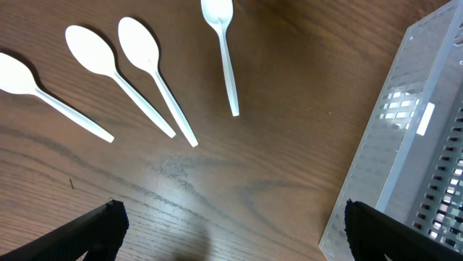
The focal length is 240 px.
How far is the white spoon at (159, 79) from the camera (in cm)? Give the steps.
Real size ≈ 17.1 cm
Edge pixels: (122, 18), (198, 143)
Apparent size = √((198 − 122)² + (143 − 18)²) = 146 px
Depth = focal length × real size ÷ apparent size = 240 × 17.1 ÷ 146 = 28.1 cm
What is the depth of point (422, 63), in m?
0.253
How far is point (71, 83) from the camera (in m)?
0.279
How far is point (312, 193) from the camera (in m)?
0.307
